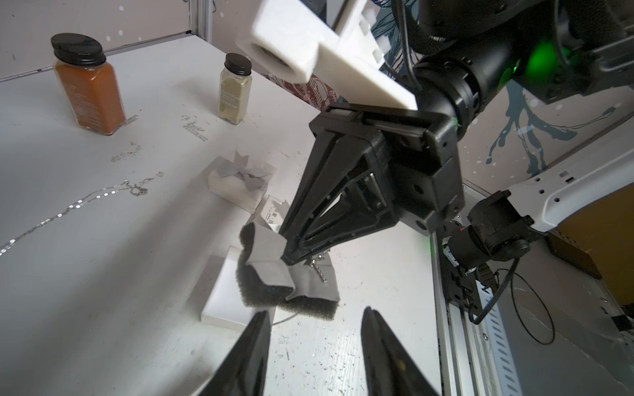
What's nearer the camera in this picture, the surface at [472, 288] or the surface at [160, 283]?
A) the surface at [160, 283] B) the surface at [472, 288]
A
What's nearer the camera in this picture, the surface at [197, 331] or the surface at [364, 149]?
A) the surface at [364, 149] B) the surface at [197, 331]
A
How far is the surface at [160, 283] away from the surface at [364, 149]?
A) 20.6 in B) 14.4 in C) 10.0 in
C
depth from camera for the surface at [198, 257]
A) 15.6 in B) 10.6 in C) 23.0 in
B
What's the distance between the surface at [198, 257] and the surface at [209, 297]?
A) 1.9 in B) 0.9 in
A
